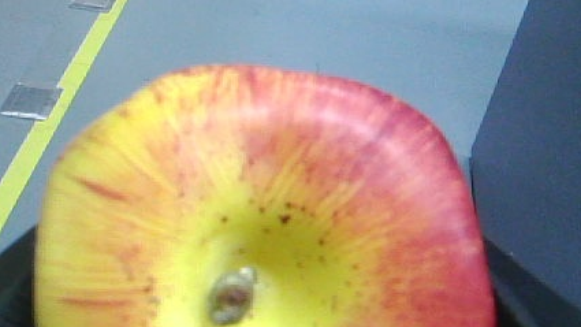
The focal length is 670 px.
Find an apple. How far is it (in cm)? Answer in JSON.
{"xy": [263, 277], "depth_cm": 9.6}
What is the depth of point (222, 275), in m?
0.094
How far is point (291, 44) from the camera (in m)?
1.831
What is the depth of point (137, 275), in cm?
8.9
